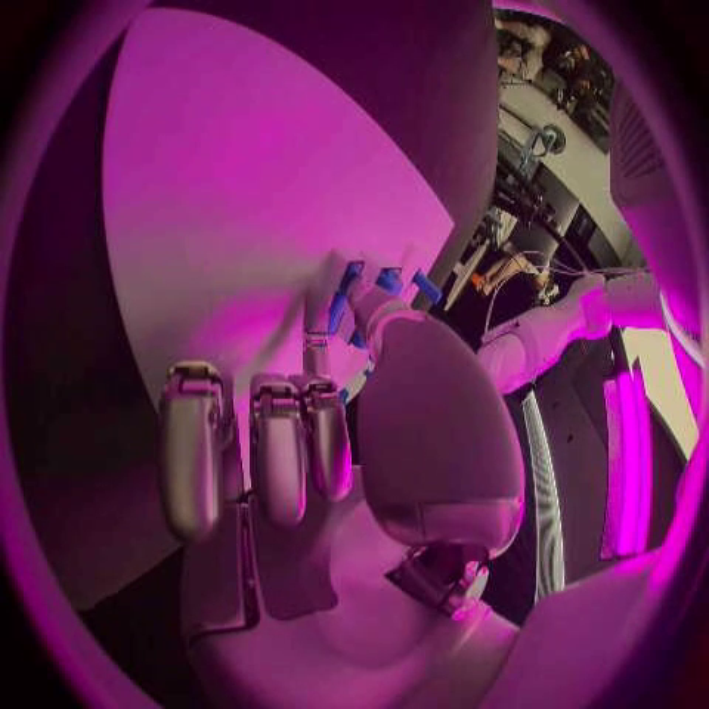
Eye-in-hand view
### Depth to pixel 293,235, please. Use inches.
4 in.

### Along the camera's depth axis, how much farther is pixel 440,164 than pixel 265,183, in inches?
3 in.

### Give me the range from the camera to pixel 370,220. Use inches.
5 in.

### How far does pixel 265,183 sit from pixel 370,220, in inches?
3 in.

